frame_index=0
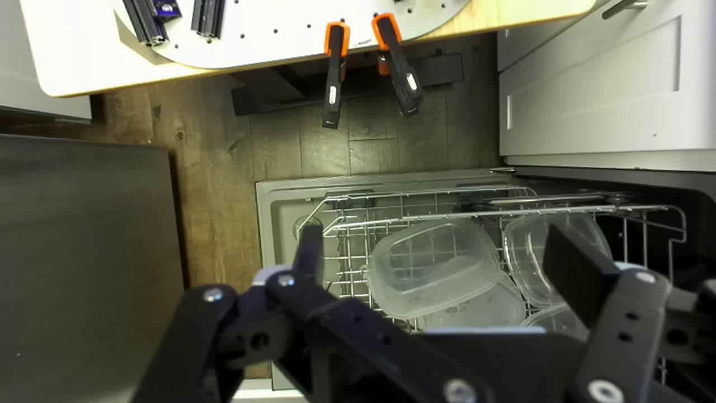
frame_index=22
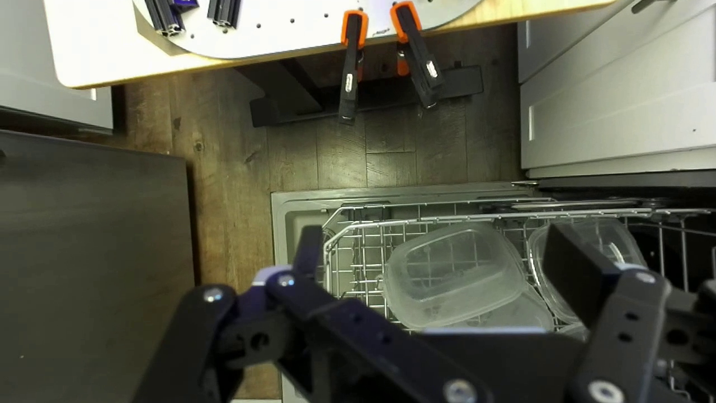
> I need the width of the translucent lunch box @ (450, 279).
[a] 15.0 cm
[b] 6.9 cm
a
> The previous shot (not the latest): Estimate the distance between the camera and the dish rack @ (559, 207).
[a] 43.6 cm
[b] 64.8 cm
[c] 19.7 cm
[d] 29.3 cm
b
